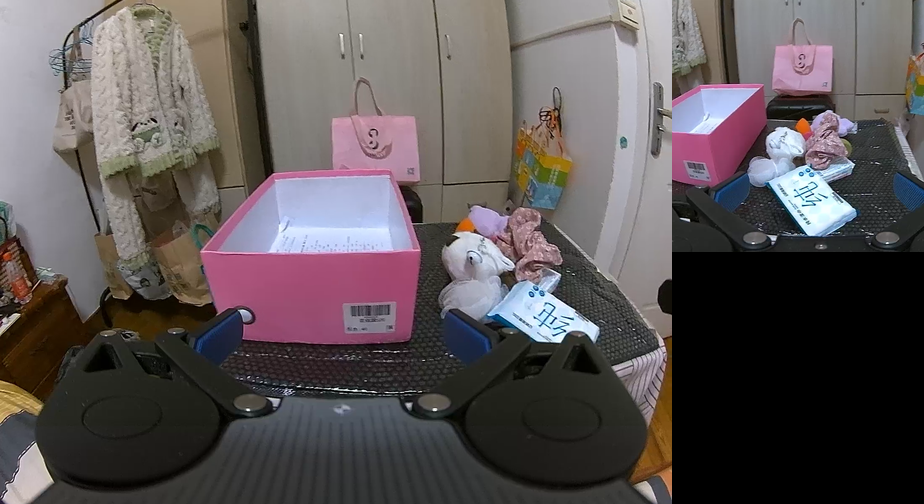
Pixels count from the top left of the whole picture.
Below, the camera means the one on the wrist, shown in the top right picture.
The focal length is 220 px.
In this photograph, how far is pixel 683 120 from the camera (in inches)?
21.07

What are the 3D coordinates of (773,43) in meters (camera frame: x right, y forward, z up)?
(-0.150, 1.226, 0.475)

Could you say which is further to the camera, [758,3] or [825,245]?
[758,3]

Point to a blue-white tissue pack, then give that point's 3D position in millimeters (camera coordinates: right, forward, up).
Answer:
(813,201), at (20, 301, -106)

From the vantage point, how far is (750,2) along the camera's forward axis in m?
1.135

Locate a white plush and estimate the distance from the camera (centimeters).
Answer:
(783, 144), 39.4 centimeters

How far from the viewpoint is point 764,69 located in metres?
1.293

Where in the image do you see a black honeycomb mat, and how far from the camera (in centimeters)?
[878,154], 43.7 centimeters

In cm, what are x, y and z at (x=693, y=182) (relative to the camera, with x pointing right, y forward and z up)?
(-19.3, 37.0, -10.4)

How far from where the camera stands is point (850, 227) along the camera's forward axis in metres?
0.278

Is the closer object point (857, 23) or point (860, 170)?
point (860, 170)

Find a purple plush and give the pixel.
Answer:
(845, 124)

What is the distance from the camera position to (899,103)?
132.8cm

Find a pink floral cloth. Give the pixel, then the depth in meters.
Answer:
[825,144], 0.365 meters

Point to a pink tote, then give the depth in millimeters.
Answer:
[802, 64], 1160 millimeters

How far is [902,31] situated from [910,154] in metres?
0.994

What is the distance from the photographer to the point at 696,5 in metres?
1.239

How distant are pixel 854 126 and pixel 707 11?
1298mm

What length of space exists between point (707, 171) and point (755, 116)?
0.208 meters

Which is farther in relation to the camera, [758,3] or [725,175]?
[758,3]

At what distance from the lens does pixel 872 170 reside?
0.394 metres

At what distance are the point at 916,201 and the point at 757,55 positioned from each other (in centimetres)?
128.9

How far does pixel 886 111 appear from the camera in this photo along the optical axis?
1.356m
